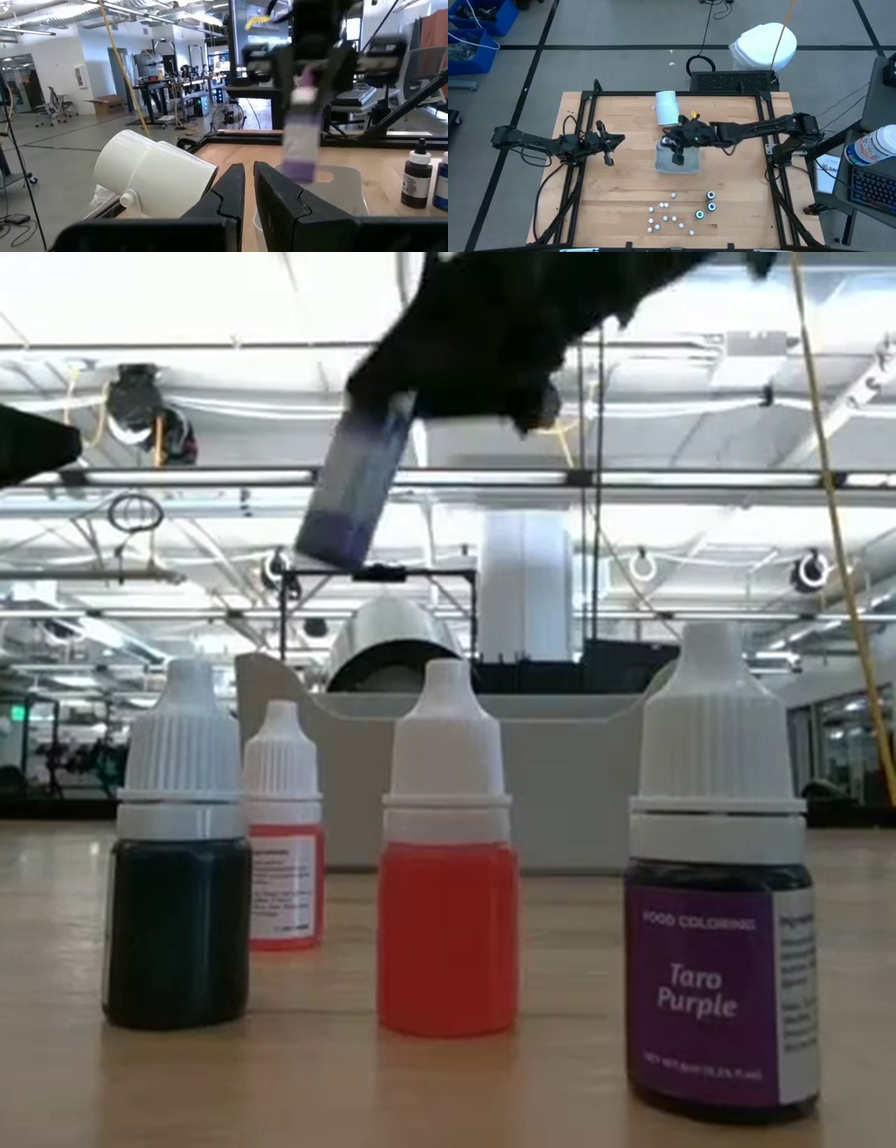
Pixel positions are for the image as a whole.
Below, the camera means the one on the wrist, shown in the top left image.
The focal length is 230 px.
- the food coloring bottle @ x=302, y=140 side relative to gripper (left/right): right
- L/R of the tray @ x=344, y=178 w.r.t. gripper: right
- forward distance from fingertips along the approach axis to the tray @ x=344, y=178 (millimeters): 233
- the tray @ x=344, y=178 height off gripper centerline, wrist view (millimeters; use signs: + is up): -153
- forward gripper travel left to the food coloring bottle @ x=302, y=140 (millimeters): 104
